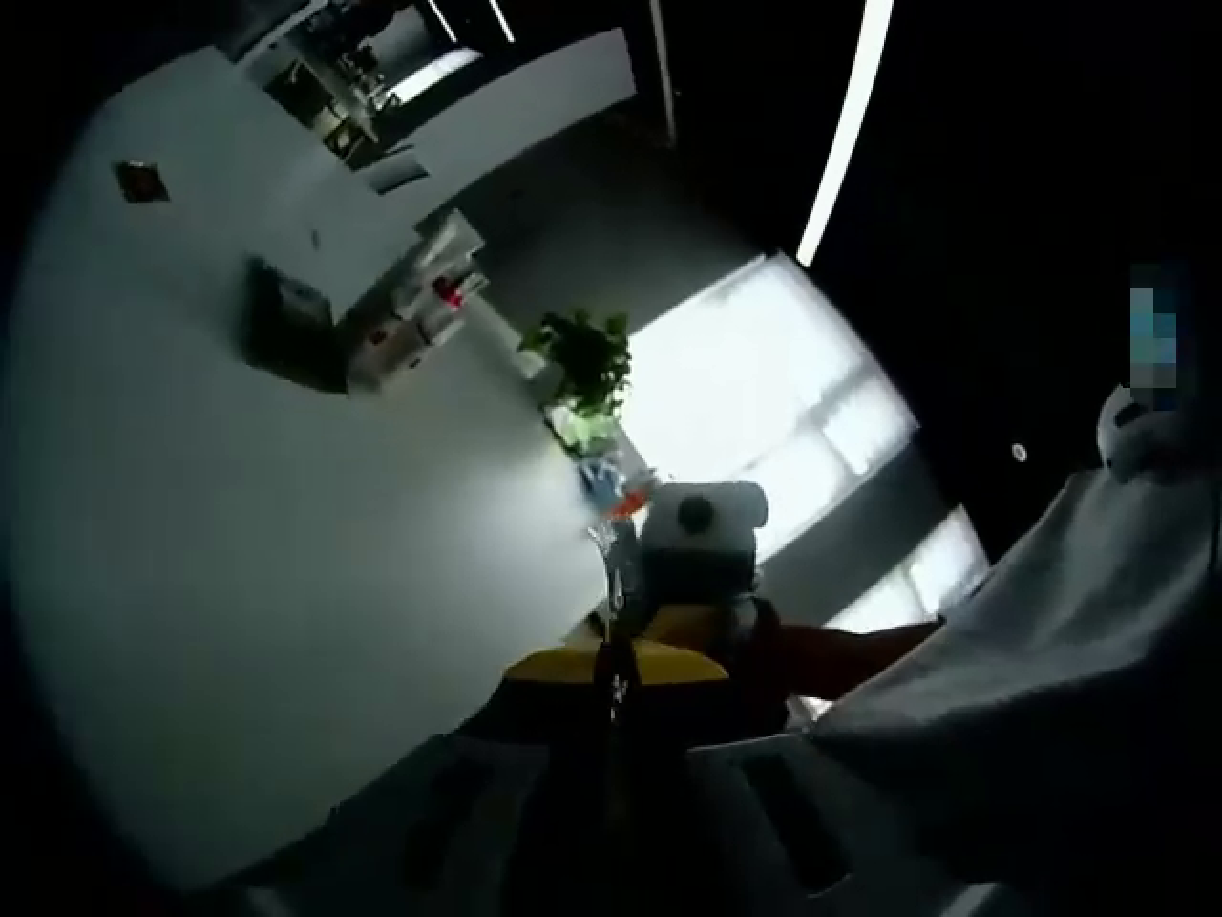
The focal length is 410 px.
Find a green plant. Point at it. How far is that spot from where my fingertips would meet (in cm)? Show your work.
Where the fingertips would meet: at (611, 614), depth: about 12.4 cm
Green plant: at (592, 354), depth: about 124.0 cm
Ahead = object depth - fingertip depth = 124.0 - 12.4 = 111.6 cm
Right of the fingertips: about -7.9 cm
Down from the fingertips: about -37.6 cm
Total distance = sqrt(ahead^2 + right^2 + down^2) = sqrt(111.6^2 + (-7.9)^2 + (-37.6)^2) = 118.0 cm
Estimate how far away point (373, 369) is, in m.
0.345
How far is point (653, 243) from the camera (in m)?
2.732
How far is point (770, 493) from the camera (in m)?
2.484
